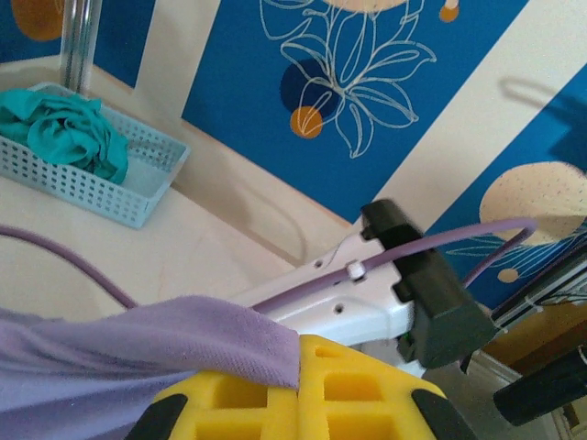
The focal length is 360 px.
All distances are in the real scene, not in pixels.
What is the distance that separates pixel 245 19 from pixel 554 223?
65.4cm

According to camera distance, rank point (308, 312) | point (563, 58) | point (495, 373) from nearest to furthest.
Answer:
1. point (308, 312)
2. point (563, 58)
3. point (495, 373)

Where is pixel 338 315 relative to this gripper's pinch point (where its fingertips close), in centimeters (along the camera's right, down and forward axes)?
(2.6, 2.4, 12.6)

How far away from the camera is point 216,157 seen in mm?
755

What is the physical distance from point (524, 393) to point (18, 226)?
0.940 m

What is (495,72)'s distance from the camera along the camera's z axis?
0.555m

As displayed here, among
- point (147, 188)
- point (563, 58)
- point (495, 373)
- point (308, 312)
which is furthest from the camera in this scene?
point (495, 373)

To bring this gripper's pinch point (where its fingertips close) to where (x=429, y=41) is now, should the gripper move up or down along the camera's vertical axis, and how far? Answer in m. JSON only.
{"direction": "up", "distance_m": 0.312}

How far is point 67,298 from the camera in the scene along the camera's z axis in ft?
1.624

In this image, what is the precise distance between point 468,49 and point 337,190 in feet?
1.055

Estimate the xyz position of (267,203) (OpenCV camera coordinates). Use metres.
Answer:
(-0.057, -0.035, 0.777)

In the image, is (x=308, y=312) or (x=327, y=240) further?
(x=327, y=240)

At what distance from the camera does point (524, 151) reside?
1.962 feet

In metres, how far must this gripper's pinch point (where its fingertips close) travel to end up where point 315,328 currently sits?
0.128

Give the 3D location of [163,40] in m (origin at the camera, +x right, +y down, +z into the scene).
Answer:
(-0.243, -0.334, 0.667)

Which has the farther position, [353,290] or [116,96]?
[116,96]

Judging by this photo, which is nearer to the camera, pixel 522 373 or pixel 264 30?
pixel 264 30

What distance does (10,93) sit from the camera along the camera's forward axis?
55.0cm

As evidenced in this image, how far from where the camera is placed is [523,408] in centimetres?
70.2

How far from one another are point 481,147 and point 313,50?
331 millimetres

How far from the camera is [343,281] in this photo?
0.756 feet

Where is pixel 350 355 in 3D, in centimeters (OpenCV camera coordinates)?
(1.2, 3.0, 7.8)

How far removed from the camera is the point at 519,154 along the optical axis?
0.602m

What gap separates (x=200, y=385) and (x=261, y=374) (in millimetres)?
12

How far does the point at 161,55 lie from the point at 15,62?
9.46 inches

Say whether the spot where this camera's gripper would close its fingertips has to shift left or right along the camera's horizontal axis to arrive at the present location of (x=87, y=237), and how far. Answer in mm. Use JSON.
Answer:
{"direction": "left", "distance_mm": 335}

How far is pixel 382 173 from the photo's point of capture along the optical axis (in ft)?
2.230
